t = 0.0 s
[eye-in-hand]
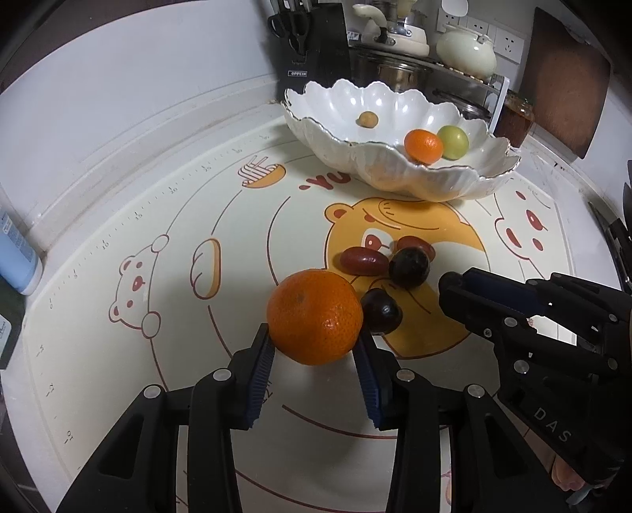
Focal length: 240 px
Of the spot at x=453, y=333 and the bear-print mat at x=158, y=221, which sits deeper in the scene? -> The bear-print mat at x=158, y=221.
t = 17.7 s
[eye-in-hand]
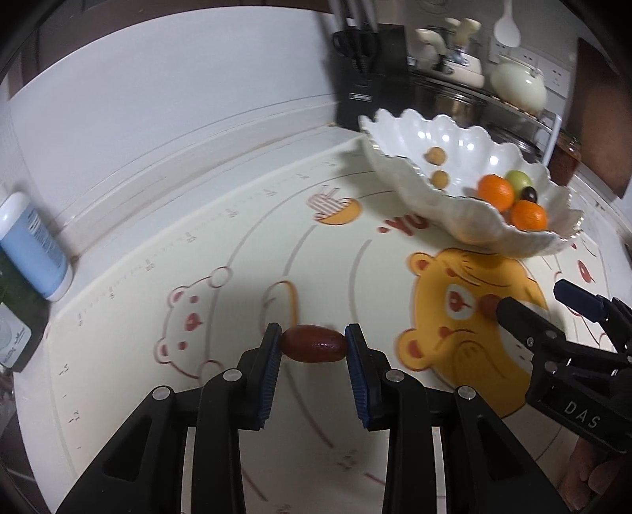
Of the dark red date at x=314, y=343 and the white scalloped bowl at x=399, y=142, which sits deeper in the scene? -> The white scalloped bowl.
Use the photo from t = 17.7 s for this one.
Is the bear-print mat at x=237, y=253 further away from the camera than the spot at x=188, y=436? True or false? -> True.
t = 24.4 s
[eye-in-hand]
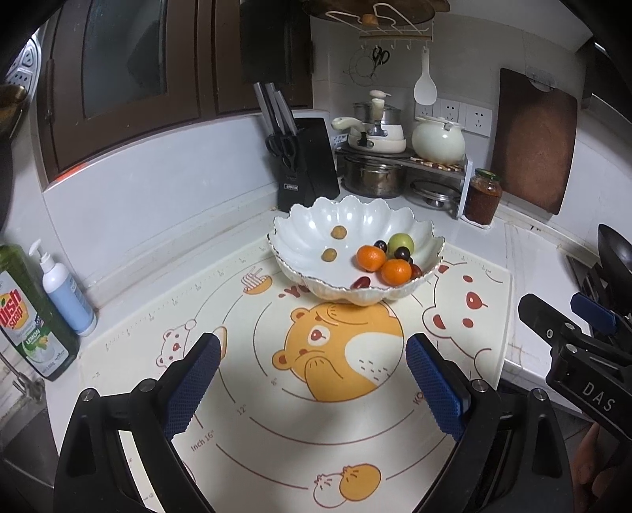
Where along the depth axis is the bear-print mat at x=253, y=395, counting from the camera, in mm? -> Roughly 236 mm.
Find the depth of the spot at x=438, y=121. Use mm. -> Roughly 484 mm.
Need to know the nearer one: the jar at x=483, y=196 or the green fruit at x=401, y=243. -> The green fruit.
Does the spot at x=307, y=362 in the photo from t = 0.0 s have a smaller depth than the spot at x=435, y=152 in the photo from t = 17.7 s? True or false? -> True.
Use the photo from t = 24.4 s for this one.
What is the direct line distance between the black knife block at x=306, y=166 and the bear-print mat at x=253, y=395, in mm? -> Roughly 459 mm.
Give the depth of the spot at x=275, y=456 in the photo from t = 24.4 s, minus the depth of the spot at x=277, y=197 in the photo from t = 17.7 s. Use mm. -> -66 mm.
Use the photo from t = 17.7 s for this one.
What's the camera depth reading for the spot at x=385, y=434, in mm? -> Roughly 106 mm.
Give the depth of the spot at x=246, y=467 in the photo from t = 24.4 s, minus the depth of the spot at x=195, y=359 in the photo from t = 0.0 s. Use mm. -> 38 mm.
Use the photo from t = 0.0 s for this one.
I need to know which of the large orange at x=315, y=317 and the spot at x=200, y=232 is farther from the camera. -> The spot at x=200, y=232.
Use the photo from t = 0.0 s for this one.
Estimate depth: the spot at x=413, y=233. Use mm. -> Roughly 195 mm.
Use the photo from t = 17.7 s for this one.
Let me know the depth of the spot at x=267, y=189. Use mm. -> Roughly 260 mm.
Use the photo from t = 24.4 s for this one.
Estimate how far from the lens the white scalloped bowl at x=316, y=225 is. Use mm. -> Roughly 472 mm.
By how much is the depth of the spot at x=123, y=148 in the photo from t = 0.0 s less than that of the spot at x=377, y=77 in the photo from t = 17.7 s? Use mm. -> 73 mm.
